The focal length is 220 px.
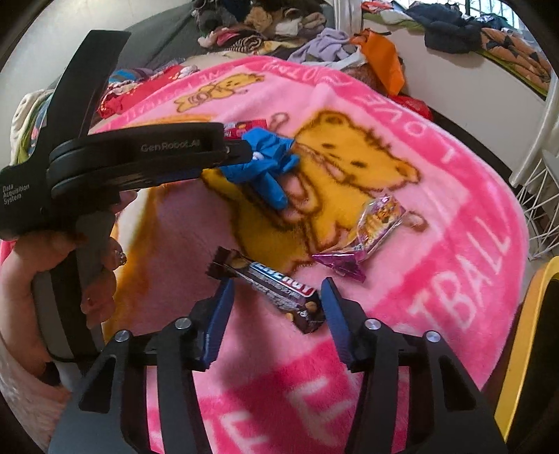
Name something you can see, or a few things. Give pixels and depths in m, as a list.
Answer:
- red can (246, 126): 0.208 m

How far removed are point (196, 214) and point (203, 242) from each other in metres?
0.030

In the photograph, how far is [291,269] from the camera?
0.143m

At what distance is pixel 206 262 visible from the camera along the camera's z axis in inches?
5.85

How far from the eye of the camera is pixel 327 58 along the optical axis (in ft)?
3.107

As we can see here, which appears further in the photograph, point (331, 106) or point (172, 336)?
point (331, 106)

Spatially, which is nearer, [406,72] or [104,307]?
[104,307]

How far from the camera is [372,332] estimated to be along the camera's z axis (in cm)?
6.9

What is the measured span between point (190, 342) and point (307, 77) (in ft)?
1.386

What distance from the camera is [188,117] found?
316 mm

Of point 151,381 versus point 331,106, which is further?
point 331,106

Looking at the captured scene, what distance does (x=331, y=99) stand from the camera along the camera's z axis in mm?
248

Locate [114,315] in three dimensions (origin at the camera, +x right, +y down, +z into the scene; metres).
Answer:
(-0.138, 0.073, 0.130)

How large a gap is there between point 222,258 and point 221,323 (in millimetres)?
50

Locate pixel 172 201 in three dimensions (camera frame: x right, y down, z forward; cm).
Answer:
(-9.9, -2.6, 18.4)

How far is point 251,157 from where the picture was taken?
15.4 centimetres

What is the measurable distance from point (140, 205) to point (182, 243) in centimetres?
8.1

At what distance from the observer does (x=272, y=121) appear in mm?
253
